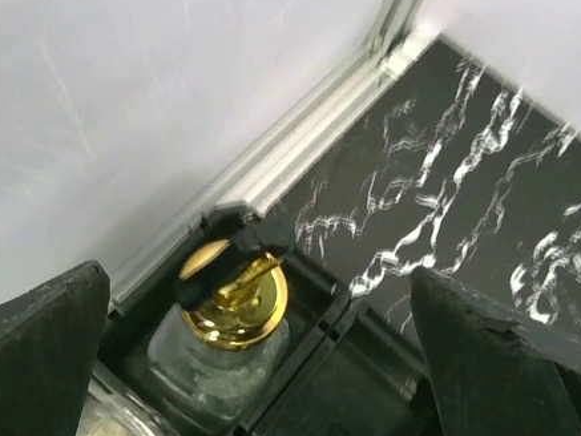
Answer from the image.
Is distance camera to the spot at pixel (204,231) smaller than 0.67 metres? Yes or no?

yes

What depth would a depth sensor at the camera report for the spot at pixel (575,321)?

It's about 0.481 metres away.

Can you tell how far the spot at pixel (96,144) is from the camera?

It's about 0.298 metres away.

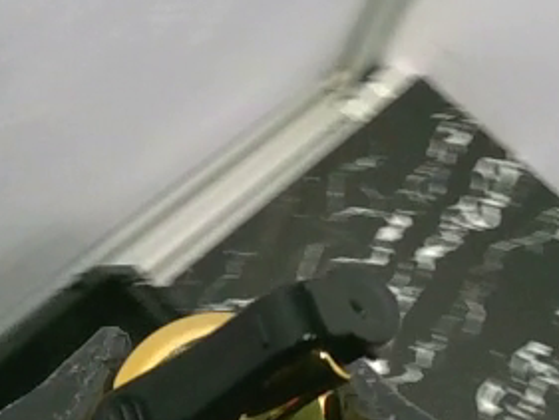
Is distance camera to the spot at pixel (470,46) smaller than 2 metres? Yes or no?

yes

What depth would a depth sensor at the camera report for the spot at pixel (335,34)?

It's about 0.656 metres away.

Can you tell how far the spot at pixel (325,108) is from the camera?

It's about 0.675 metres away.

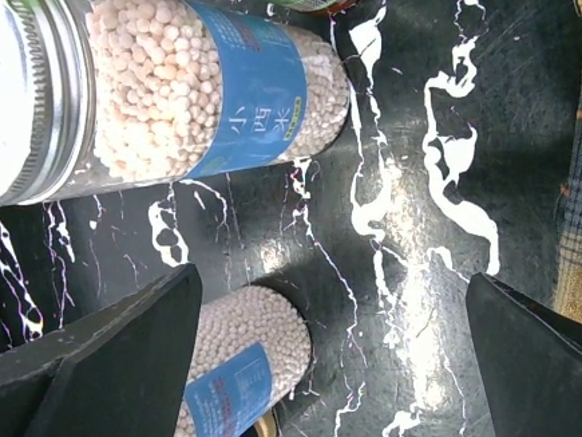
Is distance camera to the spot at pixel (424,278) smaller than 0.09 metres? Yes or no?

no

What depth would a depth sensor at the camera report for the spot at pixel (149,122)?

It's about 0.137 metres away.

Can you tell how far the spot at pixel (178,296) is from the camera?

It's about 0.134 metres away.

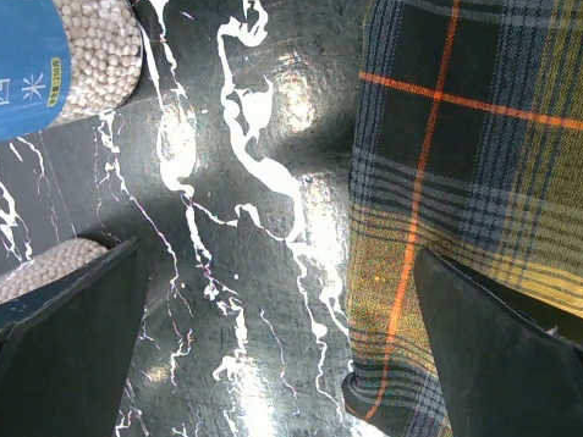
Is distance camera to the spot at pixel (340,277) smaller than 0.1 metres? Yes or no?

no

What depth would a depth sensor at the camera report for the spot at pixel (75,202)?

It's about 0.238 metres away.

Can you tell how far the spot at pixel (11,297) is from the camera?

It's about 0.197 metres away.

